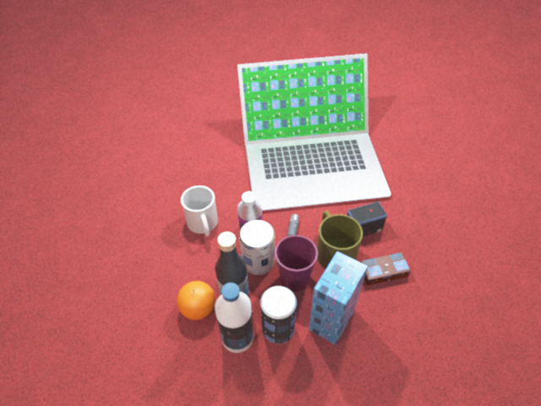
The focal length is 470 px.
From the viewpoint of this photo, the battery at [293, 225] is 1094 mm away.
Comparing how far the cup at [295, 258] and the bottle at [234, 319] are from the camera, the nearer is the bottle.
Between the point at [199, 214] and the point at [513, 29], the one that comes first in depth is the point at [199, 214].
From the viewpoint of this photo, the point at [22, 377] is 899 mm away.
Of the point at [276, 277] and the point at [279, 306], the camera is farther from the point at [276, 277].
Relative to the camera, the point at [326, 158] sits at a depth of 1241 mm.
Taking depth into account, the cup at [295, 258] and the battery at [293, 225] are 101 mm apart.
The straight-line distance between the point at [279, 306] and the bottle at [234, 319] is 88 mm.
